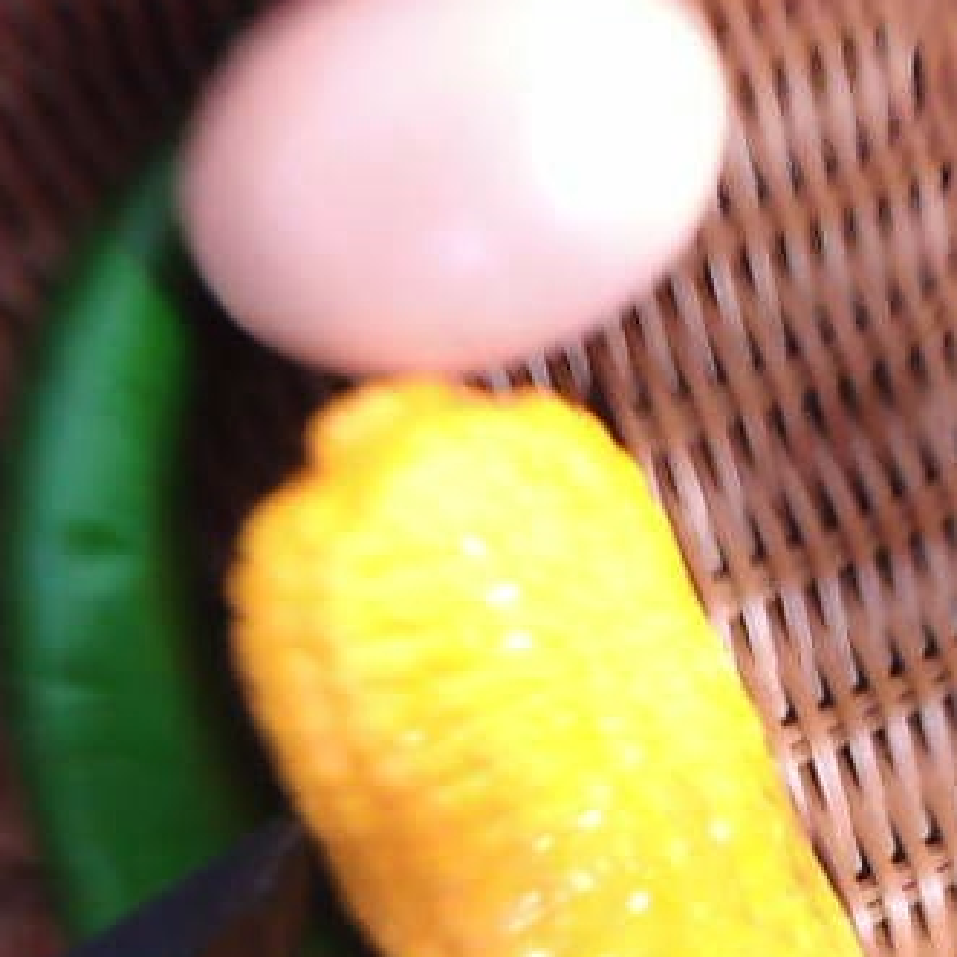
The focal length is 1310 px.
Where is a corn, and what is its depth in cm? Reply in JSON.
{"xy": [518, 741], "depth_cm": 12.9}
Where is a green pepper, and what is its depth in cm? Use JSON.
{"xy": [140, 770], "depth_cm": 13.9}
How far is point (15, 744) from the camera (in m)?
0.139
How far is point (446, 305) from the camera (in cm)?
14.3
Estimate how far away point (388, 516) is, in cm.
12.9
